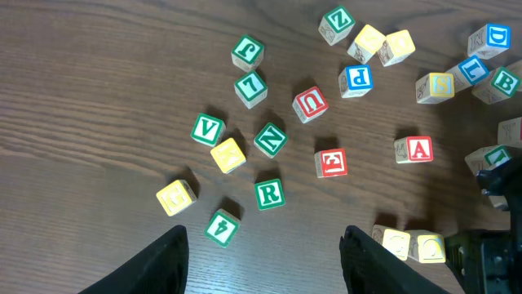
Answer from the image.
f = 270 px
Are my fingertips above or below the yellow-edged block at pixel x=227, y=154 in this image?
below
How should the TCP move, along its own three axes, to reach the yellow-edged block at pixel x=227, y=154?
left: 4.0 centimetres, down: 6.8 centimetres, forward: 19.5 centimetres
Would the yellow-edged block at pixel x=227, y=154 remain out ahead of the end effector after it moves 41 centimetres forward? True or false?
false
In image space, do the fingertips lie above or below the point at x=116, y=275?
above
